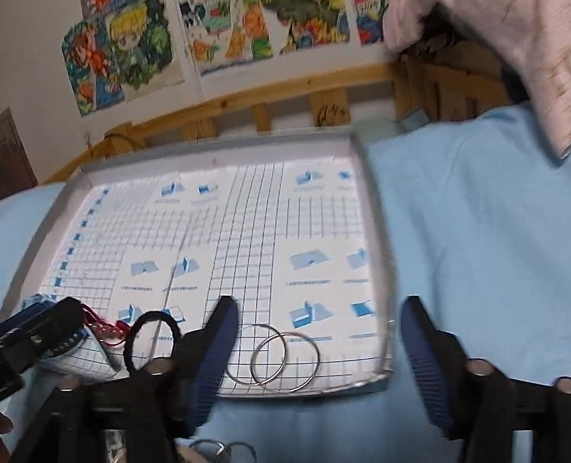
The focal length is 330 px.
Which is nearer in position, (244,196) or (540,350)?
(540,350)

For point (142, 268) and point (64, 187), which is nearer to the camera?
point (142, 268)

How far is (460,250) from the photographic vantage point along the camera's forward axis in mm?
194

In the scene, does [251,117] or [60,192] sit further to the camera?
[251,117]

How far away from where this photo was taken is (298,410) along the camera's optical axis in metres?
0.170

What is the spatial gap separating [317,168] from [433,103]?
29.56 inches

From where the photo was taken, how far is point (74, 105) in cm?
106.1

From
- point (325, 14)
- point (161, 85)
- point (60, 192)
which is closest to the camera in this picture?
point (60, 192)

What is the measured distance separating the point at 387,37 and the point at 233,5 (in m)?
0.498

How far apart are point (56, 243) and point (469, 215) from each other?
0.416 meters

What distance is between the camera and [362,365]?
184 mm

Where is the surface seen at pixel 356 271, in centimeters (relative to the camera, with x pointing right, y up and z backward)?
(5.2, -2.9, -23.4)

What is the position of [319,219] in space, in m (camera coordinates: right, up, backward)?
(0.029, 0.010, -0.274)

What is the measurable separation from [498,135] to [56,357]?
46.9 centimetres

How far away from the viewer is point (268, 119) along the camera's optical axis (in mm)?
1030

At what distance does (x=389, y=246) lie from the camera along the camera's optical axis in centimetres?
20.8

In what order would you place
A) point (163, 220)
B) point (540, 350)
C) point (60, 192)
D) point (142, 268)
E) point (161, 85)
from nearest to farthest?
1. point (540, 350)
2. point (142, 268)
3. point (163, 220)
4. point (60, 192)
5. point (161, 85)

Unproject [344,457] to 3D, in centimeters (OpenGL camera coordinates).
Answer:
(2.7, -11.7, -13.6)

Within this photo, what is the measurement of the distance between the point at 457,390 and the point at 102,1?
1370 mm

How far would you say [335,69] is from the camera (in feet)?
3.126

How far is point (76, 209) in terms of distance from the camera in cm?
34.7

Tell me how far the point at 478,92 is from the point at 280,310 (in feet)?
2.024

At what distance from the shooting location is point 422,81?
84.0cm
